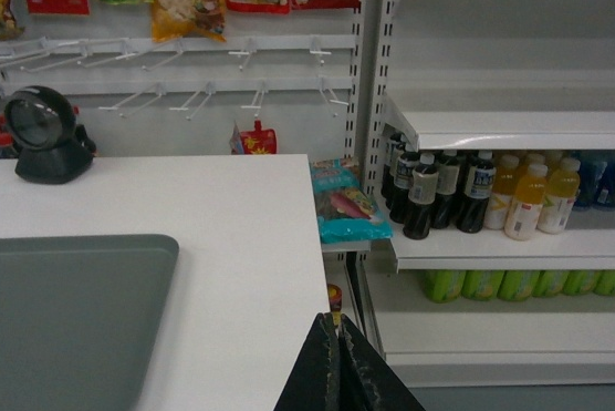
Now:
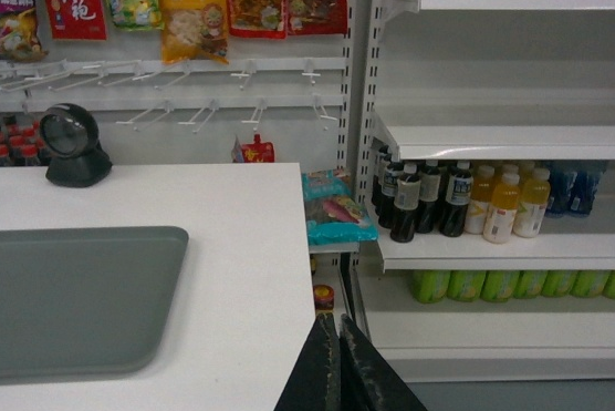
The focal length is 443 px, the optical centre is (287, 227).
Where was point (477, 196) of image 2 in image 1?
[499, 189]
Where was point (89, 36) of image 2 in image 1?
[69, 10]
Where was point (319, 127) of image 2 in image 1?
[326, 113]
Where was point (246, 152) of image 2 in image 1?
[245, 140]
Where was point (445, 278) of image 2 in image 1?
[460, 276]
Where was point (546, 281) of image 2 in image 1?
[569, 280]
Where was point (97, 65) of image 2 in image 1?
[80, 44]
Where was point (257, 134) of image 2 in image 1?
[257, 120]
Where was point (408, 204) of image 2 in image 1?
[425, 198]
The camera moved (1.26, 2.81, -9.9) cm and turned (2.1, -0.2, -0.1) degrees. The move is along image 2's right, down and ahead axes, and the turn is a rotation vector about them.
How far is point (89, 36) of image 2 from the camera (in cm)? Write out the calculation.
In image 1: (69, 10)
Lens distortion: small
With the camera's turn undone = (69, 10) rotated by (-2.1, 0.2, 0.1) degrees = (75, 30)
Parallax in x = 75 − 89 = -14 px
Pixels from centre = 75 − 287 = -212 px
Depth = (focal length × move right − pixels from centre × move ahead) ÷ parallax = (443 × 1.26 − (-212) × (-9.9)) ÷ (-14) = (558.18 − 2098.8) ÷ (-14) = -1540.62 ÷ (-14) = 110.0 cm
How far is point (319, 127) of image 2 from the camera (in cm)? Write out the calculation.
In image 1: (326, 113)
Lens distortion: small
With the camera's turn undone = (326, 113) rotated by (-2.1, 0.2, 0.1) degrees = (327, 130)
Parallax in x = 327 − 319 = 8 px, too small to triangulate
Depth ≈ 128.4 cm
